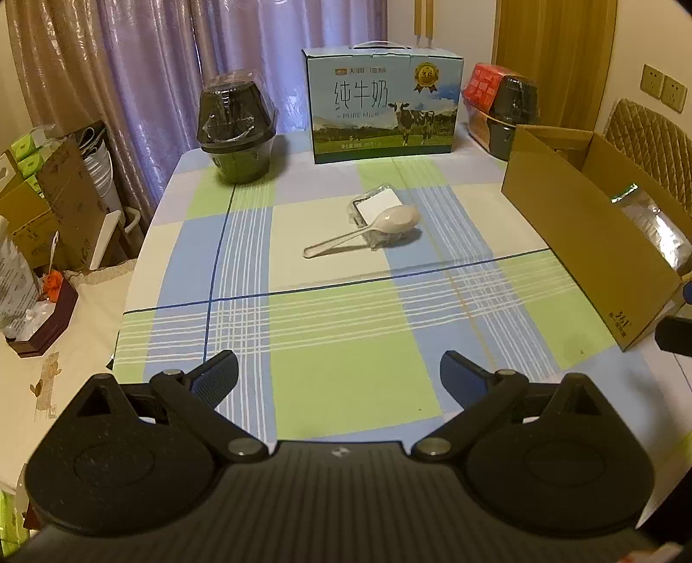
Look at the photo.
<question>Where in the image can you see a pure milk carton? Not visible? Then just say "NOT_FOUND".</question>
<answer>(382,108)</answer>
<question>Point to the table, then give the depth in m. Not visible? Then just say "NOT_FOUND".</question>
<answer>(337,347), 0.318 meters</answer>
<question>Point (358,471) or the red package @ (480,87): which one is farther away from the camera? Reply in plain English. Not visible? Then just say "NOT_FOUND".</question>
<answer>Comparing point (358,471) with the red package @ (480,87), the object at greater depth is the red package @ (480,87).</answer>
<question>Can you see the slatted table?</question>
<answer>No.</answer>
